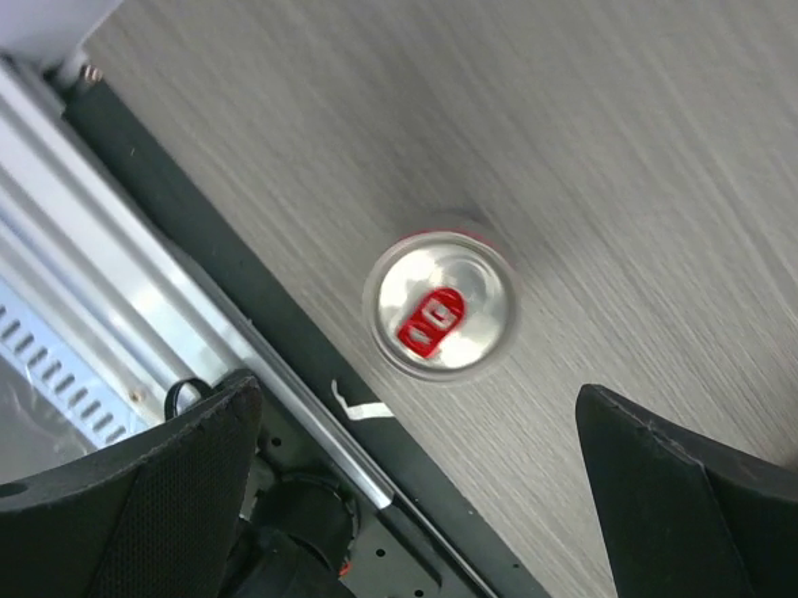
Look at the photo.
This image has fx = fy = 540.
**Question:** how far is the silver can off the gripper centerline, left or right? (in millimeters) Format: JSON Count right as positive.
**Answer:** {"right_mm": 6}

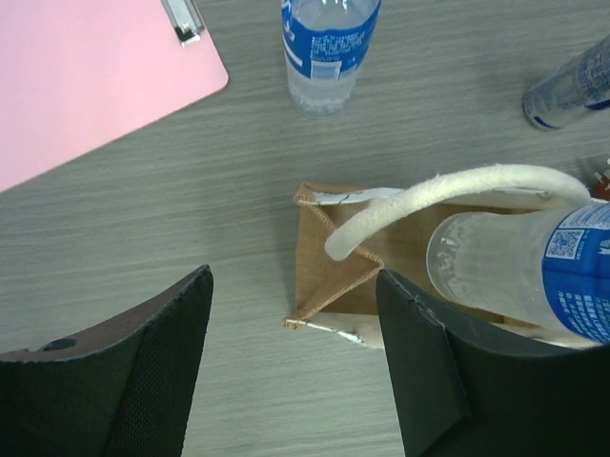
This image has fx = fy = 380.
**Question:** how far is the canvas bag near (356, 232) off the gripper centerline, left or right? (in millimeters) Format: JSON Count right as positive.
**Answer:** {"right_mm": 25}

